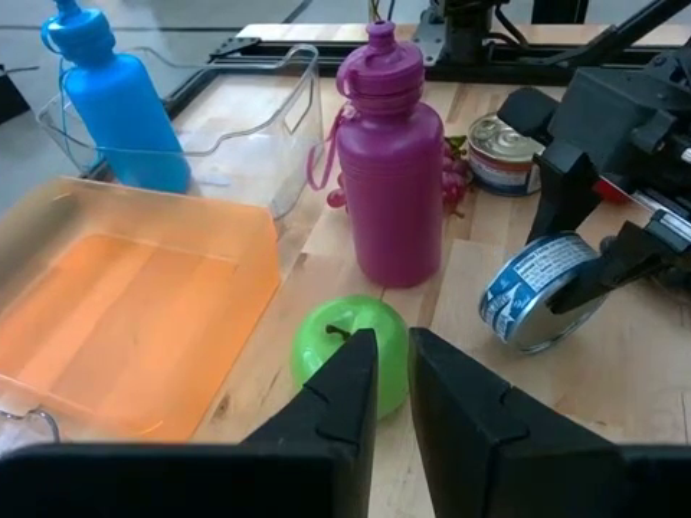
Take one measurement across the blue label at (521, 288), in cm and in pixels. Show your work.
True size ≈ 7.7 cm
Edges: (487, 322), (576, 236)
Size in pixels = √((576 - 487)² + (322 - 236)²) = 124 px
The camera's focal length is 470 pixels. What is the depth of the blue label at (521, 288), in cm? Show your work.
Depth = focal length · true size / size in pixels = 470 · 7.7 / 124 = 29.2 cm
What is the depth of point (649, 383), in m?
0.305
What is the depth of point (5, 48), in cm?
321.6
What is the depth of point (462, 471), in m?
0.071
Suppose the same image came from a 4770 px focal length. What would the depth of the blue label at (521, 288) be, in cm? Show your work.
Depth = focal length · true size / size in pixels = 4770 · 7.7 / 124 = 296.2 cm
